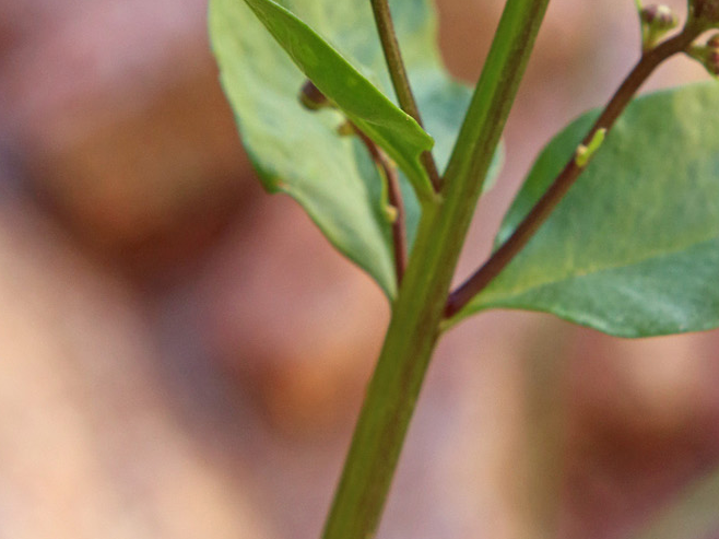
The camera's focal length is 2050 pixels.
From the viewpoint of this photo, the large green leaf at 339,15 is 227 mm away.
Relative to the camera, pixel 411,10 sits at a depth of 232 mm.
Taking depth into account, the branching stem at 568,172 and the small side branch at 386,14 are 27 mm apart.
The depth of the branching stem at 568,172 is 200 mm.
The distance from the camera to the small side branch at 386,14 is 185 mm.
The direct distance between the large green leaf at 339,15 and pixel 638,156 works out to 39 mm.
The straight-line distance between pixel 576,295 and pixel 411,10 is 45 mm.
